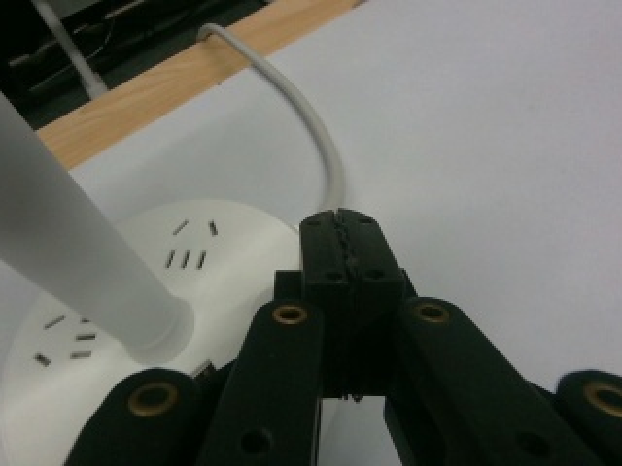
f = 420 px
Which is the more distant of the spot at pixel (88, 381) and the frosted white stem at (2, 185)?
The spot at pixel (88, 381).
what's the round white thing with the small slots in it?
a power strip with outlets
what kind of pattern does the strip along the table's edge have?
light wood grain
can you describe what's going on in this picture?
a black gripper with brass-colored rings at its joints reaches over a white tabletop with its jaws closed. to the left is a round white base with power outlet slots and a pale post rising from it, and a light cable runs off toward the wooden edge of the table. beyond the edge it's dark, with some more cables visible.
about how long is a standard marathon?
about 42 km, or 26.2 miles
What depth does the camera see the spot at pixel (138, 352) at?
Around 12.9 cm.
